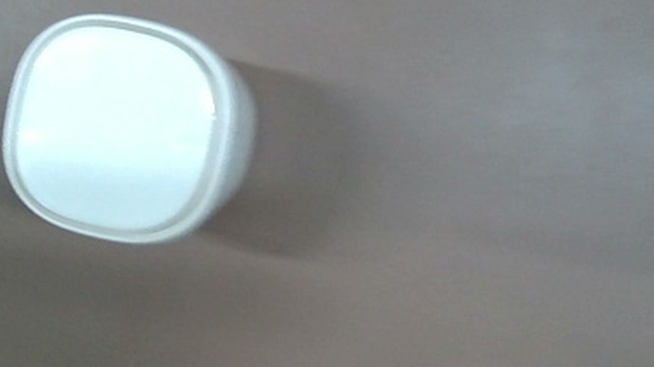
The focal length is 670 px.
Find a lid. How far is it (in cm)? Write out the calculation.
Location: (115, 139)
Edge pixels: (95, 236), (138, 22)
Size in pixels = sqrt((138 - 95)**2 + (236 - 22)**2) = 218 px
Actual size ~ 12.9 cm
Depth = focal length * actual size / size in pixels = 670 * 12.9 / 218 = 39.6 cm
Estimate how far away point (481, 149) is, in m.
0.505
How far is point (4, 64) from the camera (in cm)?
51.5
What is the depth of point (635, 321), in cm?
50.6
